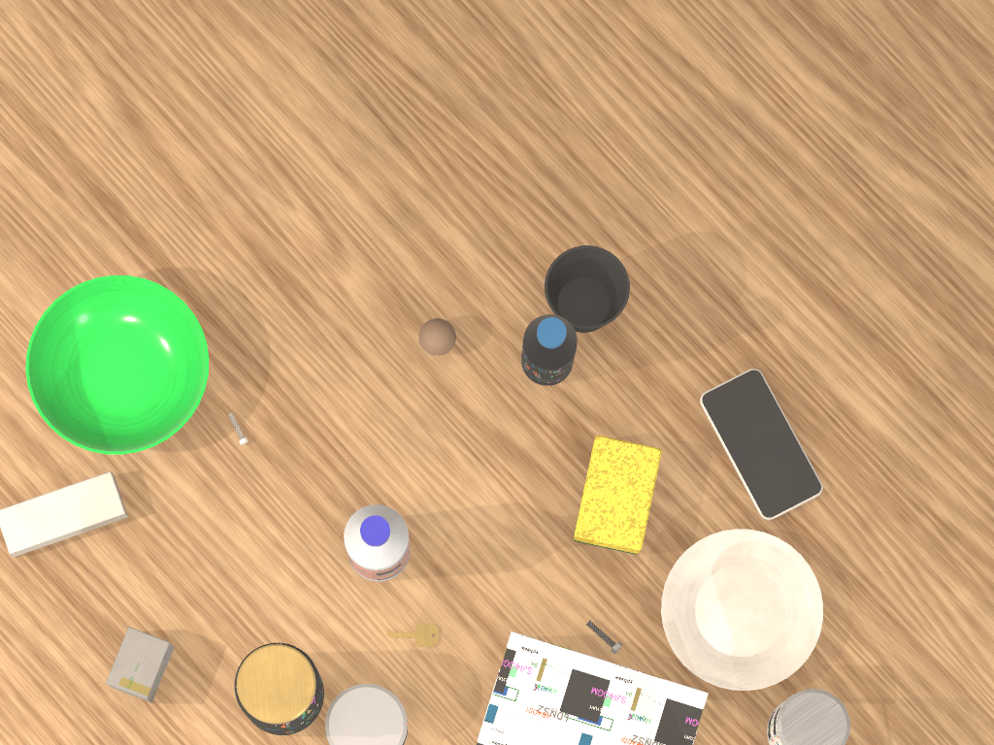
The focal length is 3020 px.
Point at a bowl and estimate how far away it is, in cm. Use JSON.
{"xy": [116, 365], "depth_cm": 320.3}
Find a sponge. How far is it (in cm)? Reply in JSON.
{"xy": [617, 495], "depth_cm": 315.0}
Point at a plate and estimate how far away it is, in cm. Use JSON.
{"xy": [742, 609], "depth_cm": 316.4}
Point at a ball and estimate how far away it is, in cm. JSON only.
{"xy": [437, 337], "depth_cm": 317.8}
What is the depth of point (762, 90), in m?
3.27
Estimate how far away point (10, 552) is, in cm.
313.8
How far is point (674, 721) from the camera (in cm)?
308.0
